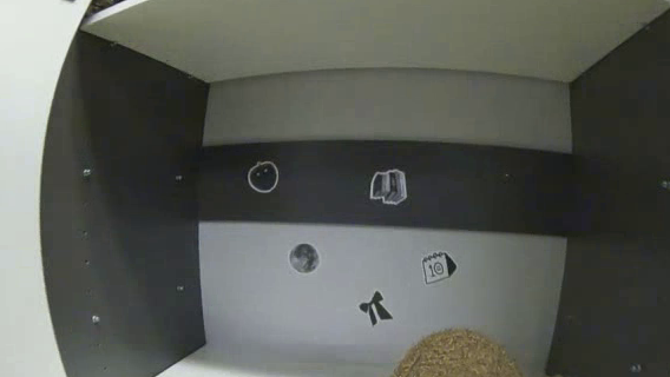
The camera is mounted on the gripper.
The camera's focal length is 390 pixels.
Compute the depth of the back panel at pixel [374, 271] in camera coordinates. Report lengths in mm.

About 449 millimetres.

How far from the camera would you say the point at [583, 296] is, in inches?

About 12.9 inches.

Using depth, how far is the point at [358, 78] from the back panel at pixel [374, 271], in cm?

About 28.6 centimetres.

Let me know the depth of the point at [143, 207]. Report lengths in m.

About 0.402 metres.

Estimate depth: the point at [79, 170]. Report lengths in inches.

About 12.1 inches.

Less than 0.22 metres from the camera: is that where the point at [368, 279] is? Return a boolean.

False

